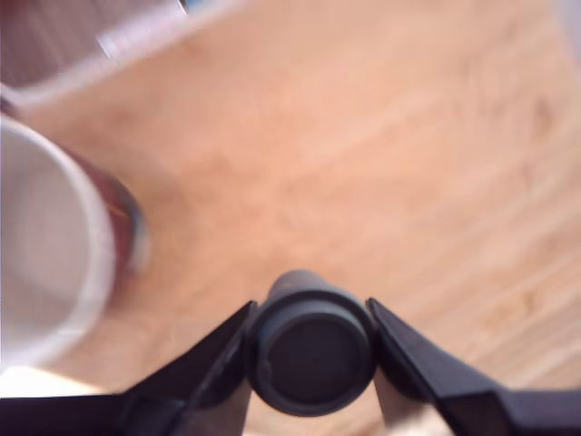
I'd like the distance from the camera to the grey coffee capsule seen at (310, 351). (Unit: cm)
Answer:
Approx. 9.8 centimeters.
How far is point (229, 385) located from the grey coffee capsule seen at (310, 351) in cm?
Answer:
Approx. 2.1 centimeters.
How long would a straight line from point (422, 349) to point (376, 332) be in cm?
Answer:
Approx. 1.5 centimeters.
